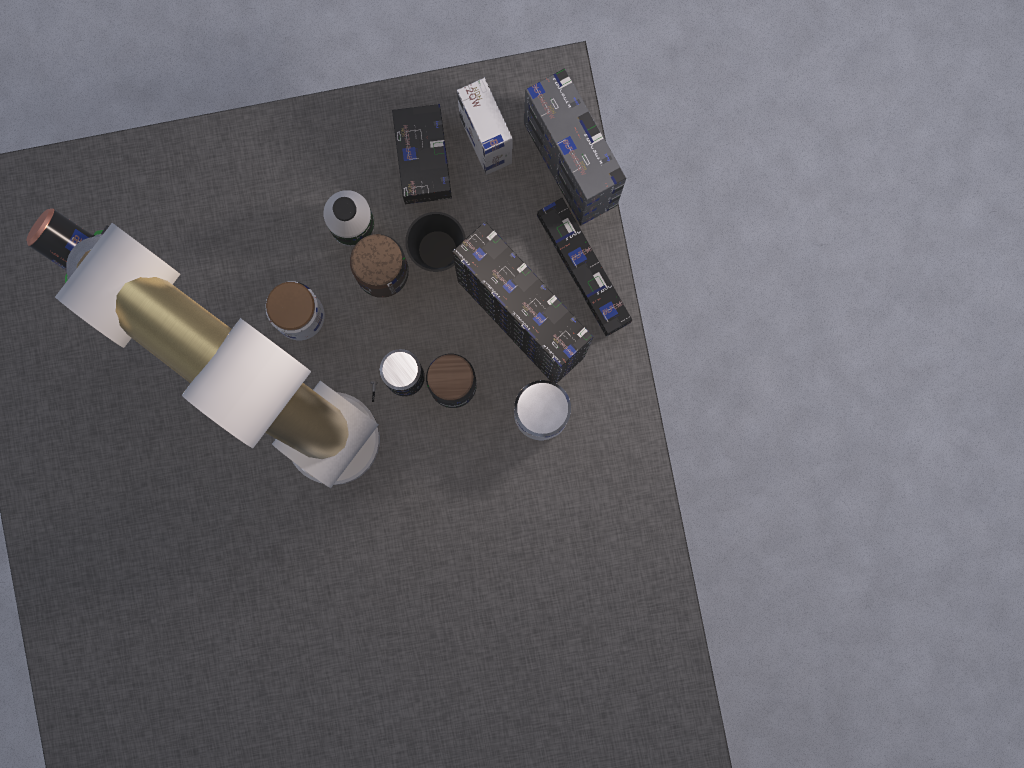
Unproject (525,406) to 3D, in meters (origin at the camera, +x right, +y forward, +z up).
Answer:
(0.017, 2.719, -0.029)

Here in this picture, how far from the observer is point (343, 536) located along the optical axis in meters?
2.816

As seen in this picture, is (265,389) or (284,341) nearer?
(265,389)

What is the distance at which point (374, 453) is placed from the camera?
9.158 feet

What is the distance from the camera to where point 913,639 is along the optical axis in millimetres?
3554

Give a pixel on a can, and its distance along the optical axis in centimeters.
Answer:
(542, 410), 271.8 centimeters

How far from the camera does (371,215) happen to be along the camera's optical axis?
2777 millimetres

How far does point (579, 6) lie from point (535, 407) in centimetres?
114.2

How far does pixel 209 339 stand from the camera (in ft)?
7.248

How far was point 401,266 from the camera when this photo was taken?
2720 millimetres

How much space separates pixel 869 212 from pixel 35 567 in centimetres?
157.8

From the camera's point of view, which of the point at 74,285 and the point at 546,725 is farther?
the point at 546,725

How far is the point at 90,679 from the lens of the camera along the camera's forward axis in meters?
2.802

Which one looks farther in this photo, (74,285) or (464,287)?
(464,287)

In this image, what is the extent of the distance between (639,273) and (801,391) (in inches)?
13.47

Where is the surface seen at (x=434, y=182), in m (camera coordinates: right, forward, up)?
(-0.103, 2.782, 0.267)

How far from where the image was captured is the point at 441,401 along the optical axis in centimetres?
271.8

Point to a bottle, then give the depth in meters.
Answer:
[348, 217], 2.703 meters

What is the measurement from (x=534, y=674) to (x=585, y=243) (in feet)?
1.901
